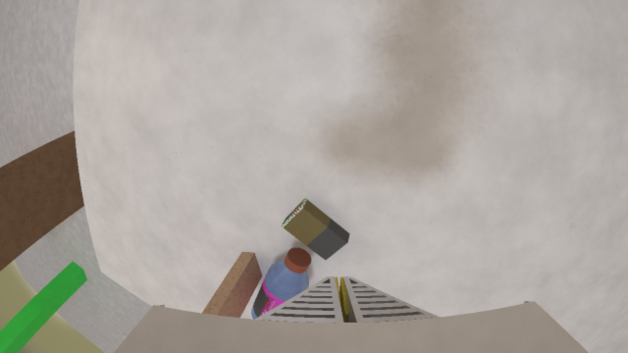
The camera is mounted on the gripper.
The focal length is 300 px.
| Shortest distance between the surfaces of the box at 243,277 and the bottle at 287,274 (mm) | 5 millimetres |
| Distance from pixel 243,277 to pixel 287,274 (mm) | 65 millimetres |
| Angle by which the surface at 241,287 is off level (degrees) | 90° |
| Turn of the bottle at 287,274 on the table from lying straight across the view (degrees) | 68° |
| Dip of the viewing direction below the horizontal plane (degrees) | 61° |
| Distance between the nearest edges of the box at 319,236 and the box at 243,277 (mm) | 81 millimetres |
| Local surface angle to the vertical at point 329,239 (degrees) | 90° |
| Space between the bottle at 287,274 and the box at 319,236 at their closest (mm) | 8 millimetres |
